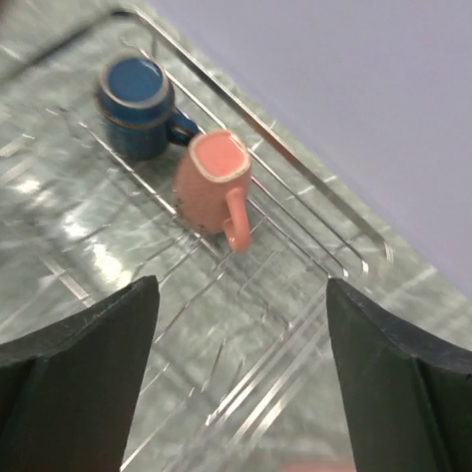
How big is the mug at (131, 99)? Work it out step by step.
Actual size ≈ 8.6 cm
Edge pixels: (110, 63), (163, 151)
Size in the image = √((163 - 110)² + (151 - 63)²) = 103 px
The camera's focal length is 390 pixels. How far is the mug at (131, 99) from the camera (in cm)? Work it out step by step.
Distance = focal length × actual size / size in the image = 390 × 8.6 / 103 = 32.6 cm
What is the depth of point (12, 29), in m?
0.417
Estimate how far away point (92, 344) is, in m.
0.092
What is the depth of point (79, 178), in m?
0.389
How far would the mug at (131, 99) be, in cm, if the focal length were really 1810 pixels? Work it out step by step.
Distance = focal length × actual size / size in the image = 1810 × 8.6 / 103 = 151.1 cm
